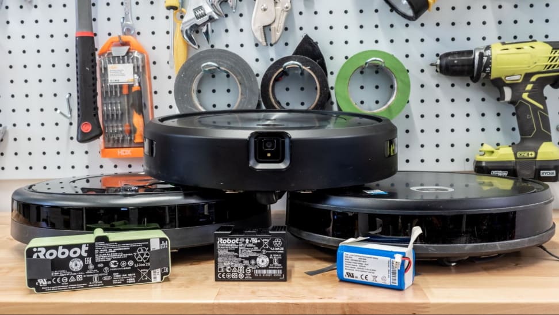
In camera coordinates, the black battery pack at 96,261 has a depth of 78.1 centimetres.
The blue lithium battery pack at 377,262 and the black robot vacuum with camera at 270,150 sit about 18.0 centimetres from each other.
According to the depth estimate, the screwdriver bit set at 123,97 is 116.0 centimetres from the camera.
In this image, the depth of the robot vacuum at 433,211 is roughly 79.8 centimetres.
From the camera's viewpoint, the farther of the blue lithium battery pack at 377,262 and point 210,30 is point 210,30.
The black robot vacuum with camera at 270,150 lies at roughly 80.9 centimetres from the camera.
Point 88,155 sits 120.8 centimetres from the camera.
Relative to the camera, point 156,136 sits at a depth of 87.8 centimetres.
